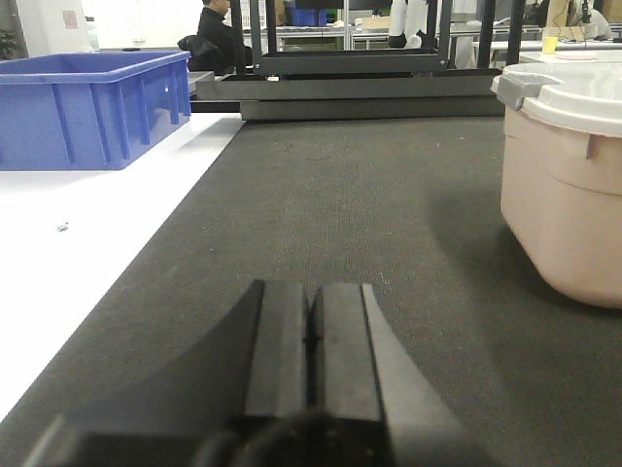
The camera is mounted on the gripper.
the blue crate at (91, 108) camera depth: 30 inches.
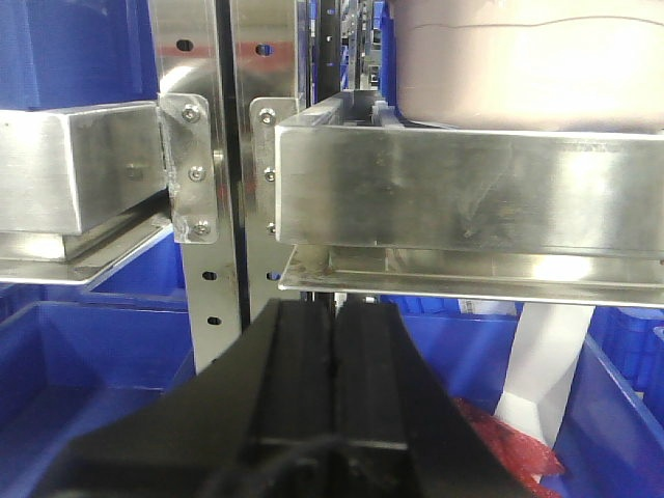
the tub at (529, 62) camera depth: 19 inches.
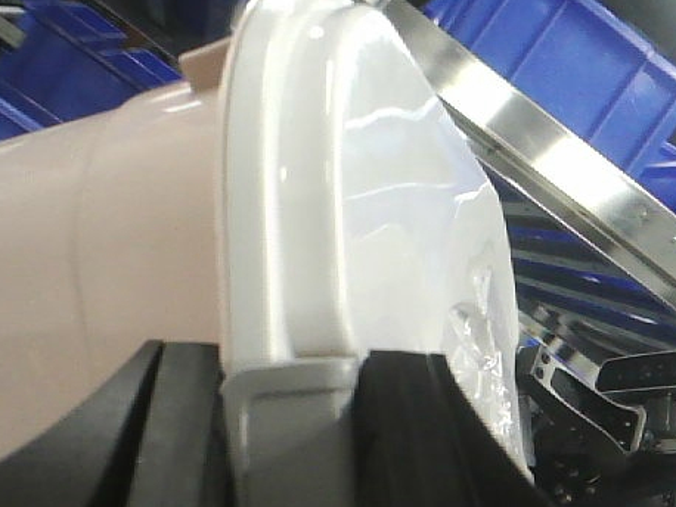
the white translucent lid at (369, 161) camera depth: 5 inches.
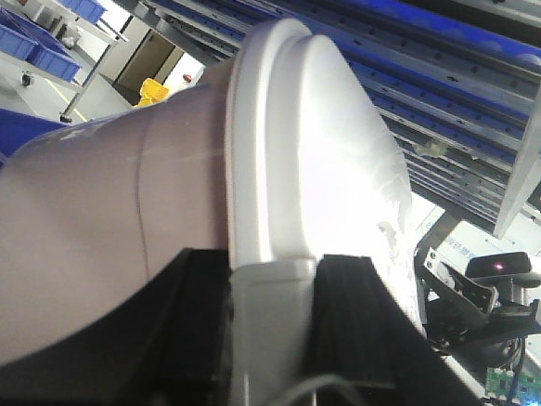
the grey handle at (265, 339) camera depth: 4 inches.
